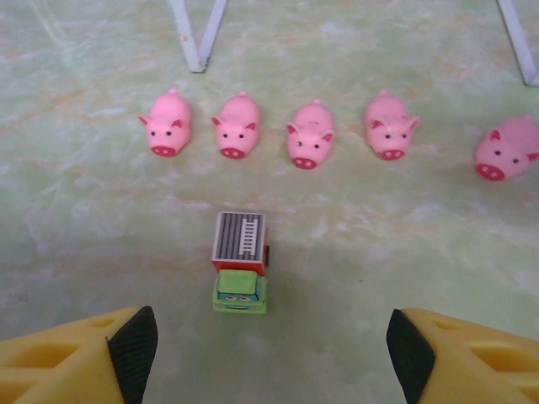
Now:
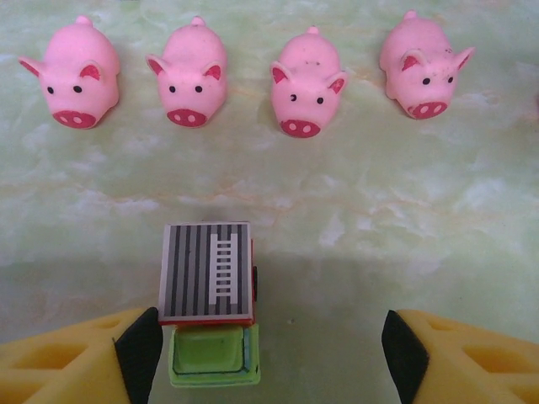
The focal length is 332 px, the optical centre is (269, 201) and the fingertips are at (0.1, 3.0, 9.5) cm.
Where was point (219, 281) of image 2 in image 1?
[245, 243]
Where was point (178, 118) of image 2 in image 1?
[227, 153]
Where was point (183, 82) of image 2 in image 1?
[232, 132]
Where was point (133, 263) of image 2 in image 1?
[193, 240]
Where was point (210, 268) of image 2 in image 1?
[241, 236]
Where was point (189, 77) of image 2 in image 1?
[236, 129]
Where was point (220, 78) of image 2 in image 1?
[255, 130]
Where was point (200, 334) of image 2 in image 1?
[232, 272]
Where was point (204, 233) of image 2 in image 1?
[239, 218]
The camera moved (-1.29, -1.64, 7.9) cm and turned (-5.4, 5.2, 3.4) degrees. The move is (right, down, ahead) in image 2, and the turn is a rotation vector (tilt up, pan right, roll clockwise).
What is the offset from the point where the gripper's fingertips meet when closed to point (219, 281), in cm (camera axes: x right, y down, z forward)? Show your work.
Same point in image 1: (245, 243)
Lens distortion: small
Without the rotation = (245, 243) rotated by (5.4, -5.2, -3.4) degrees = (216, 214)
Disparity in y = 214 - 281 = -67 px
Pixels from centre = 214 - 201 = 13 px
Depth = (focal length * move down - pixels from centre * move ahead) / disparity = (332 * (-1.64) - 13 * 7.9) / (-67) = (-544.48 - 102.7) / (-67) = -647.18 / (-67) = 9.7 cm
Right of the camera = (x - centre x) * depth / focal length = (219 - 269) * 9.7 / 332 = -1.5 cm
Down from the camera = (y - centre y) * depth / focal length = (281 - 201) * 9.7 / 332 = 2.3 cm
From the fingertips = (right, down, depth) - fingertips = (-1.5, 2.3, 9.7) - (0.1, 3.0, 9.5) = (-1.6, -0.7, 0.2) cm
Between the fingers? yes
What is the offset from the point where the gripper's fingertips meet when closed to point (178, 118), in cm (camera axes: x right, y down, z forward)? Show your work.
Same point in image 1: (227, 153)
Lens distortion: small
Without the rotation = (227, 153) rotated by (5.4, -5.2, -3.4) degrees = (191, 123)
Disparity in x = 191 - 178 = 13 px
Pixels from centre = 191 - 269 = -78 px
Depth = (focal length * move right - pixels from centre * move ahead) / disparity = (332 * (-1.29) - (-78) * 7.9) / 13 = (-428.28 - (-616.2)) / 13 = 187.92 / 13 = 14.5 cm
Right of the camera = (x - centre x) * depth / focal length = (178 - 269) * 14.5 / 332 = -4.0 cm
Down from the camera = (y - centre y) * depth / focal length = (118 - 201) * 14.5 / 332 = -3.6 cm
From the fingertips = (right, down, depth) - fingertips = (-4.0, -3.6, 14.5) - (0.1, 3.0, 9.5) = (-4.1, -6.6, 5.0) cm
Between the fingers? no
